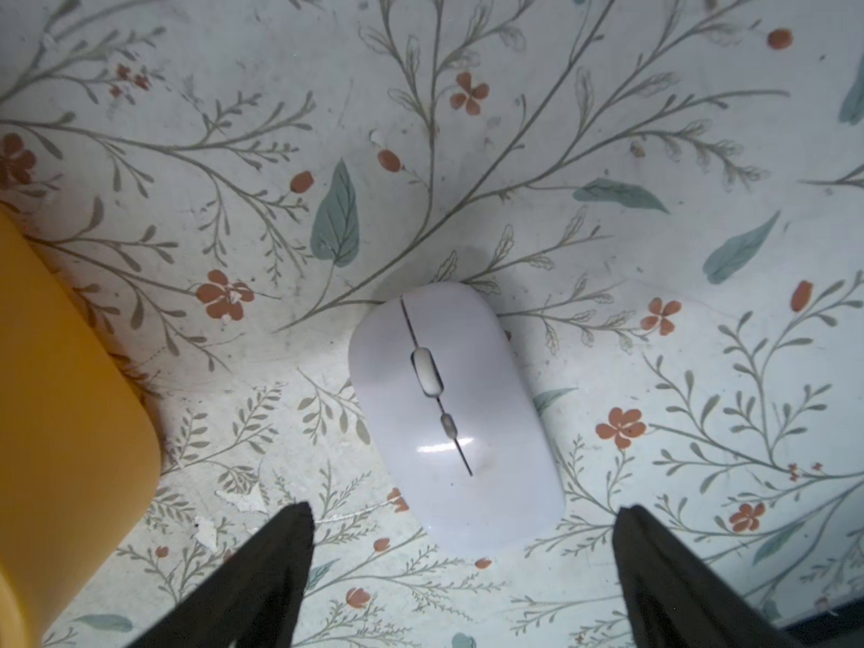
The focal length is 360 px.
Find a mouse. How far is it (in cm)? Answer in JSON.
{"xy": [456, 429], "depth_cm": 12.8}
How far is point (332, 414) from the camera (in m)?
0.15
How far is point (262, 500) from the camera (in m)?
0.16
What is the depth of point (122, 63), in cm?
11.6
